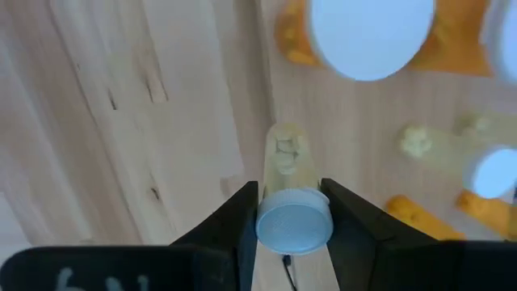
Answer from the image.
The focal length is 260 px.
Prompt: Give the distance from the end effector fingertips to the white cap located at [294, 222]. [inches] Just the number.
Response: 1.0

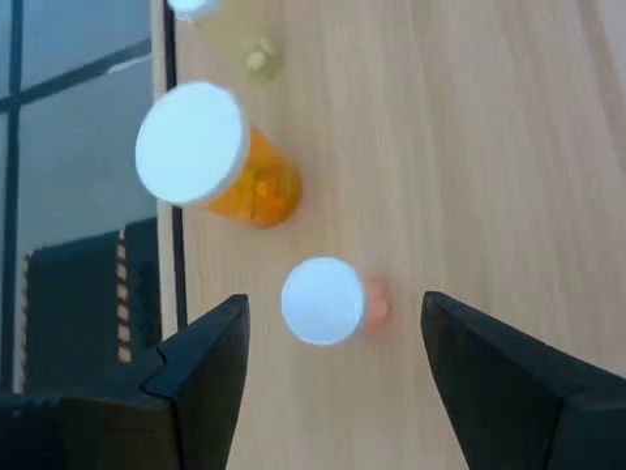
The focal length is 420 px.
Prompt: Give the distance from the end effector fingertips to the small pink bottle located at [324, 303]. [inches] Just the number.
Response: 0.7

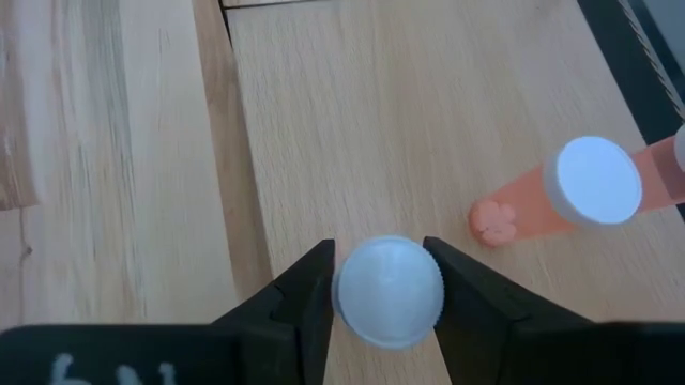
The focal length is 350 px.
Prompt: Give the distance from the end effector fingertips to the white-capped bottle located at [387, 291]. [inches] Just the number.
Response: 1.2

